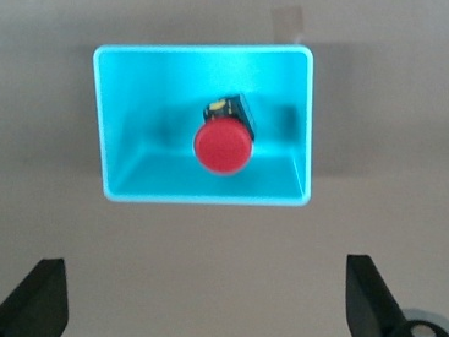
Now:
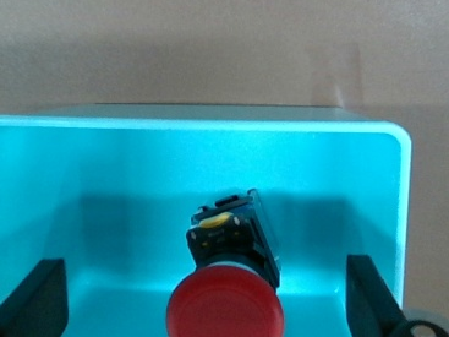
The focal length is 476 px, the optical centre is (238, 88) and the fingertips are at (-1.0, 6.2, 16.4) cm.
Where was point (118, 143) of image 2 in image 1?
[161, 66]
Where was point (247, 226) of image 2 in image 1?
[235, 107]
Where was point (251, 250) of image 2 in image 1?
[236, 115]
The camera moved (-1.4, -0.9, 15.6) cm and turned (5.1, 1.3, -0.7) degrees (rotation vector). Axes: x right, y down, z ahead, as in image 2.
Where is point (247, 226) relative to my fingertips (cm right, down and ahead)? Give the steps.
Same point in image 1: (235, 107)
Lens distortion: small
Corrected for the turn = (235, 107) rotated by (-5.1, -1.3, 0.7) degrees = (224, 150)
Shift in y = 150 - 226 = -76 px
Pixels from centre = 150 - 88 = 62 px
Depth = (focal length × move down - pixels from centre × move ahead) / shift = (476 × (-0.9) - 62 × 15.6) / (-76) = (-428.4 - 967.2) / (-76) = -1395.6 / (-76) = 18.4 cm
Right of the camera = (x - centre x) × depth / focal length = (247 - 238) × 18.4 / 476 = 0.3 cm
Down from the camera = (y - centre y) × depth / focal length = (226 - 88) × 18.4 / 476 = 5.3 cm
From the fingertips = (right, down, depth) - fingertips = (0.3, 5.3, 18.4) - (-1.0, 6.2, 16.4) = (1.3, -0.9, 2.0) cm
Between the fingers? no
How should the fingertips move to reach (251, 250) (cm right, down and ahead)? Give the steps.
Same point in image 1: (236, 115)
Lens distortion: small
Corrected for the turn = (236, 115) rotated by (-5.1, -1.3, 0.7) degrees = (225, 158)
Shift in y = 158 - 250 = -92 px
Pixels from centre = 158 - 88 = 70 px
Depth = (focal length × move down - pixels from centre × move ahead) / shift = (476 × (-0.9) - 70 × 15.6) / (-92) = (-428.4 - 1092) / (-92) = -1520.4 / (-92) = 16.5 cm
Right of the camera = (x - centre x) × depth / focal length = (251 - 238) × 16.5 / 476 = 0.5 cm
Down from the camera = (y - centre y) × depth / focal length = (250 - 88) × 16.5 / 476 = 5.6 cm
From the fingertips = (right, down, depth) - fingertips = (0.5, 5.6, 16.5) - (-1.0, 6.2, 16.4) = (1.5, -0.6, 0.1) cm
Between the fingers? yes
